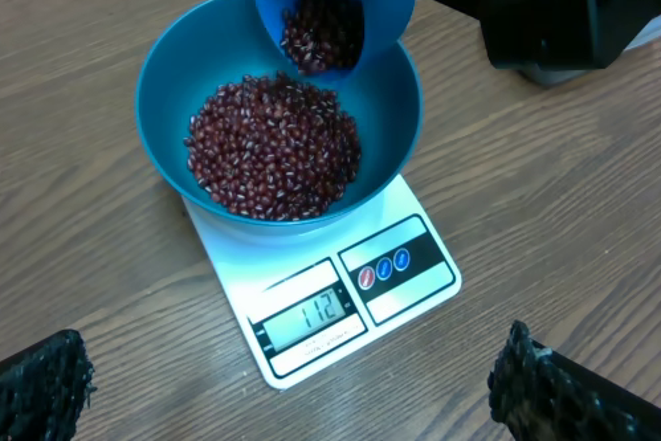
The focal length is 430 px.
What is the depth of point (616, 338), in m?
0.302
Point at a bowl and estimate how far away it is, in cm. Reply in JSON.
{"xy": [160, 97], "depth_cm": 26.8}
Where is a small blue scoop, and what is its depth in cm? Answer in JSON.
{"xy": [330, 17], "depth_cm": 21.7}
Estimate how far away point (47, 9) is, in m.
0.400
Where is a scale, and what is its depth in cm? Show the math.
Pixel: (396, 223)
Endpoints: (227, 298), (423, 209)
Span in the image = √((423 - 227)² + (298 - 209)²) = 215 px
Real span ≈ 15.2 cm
Distance from the camera = focal length × real span / span in the image = 430 × 15.2 / 215 = 30.4 cm
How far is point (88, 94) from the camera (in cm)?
36.5
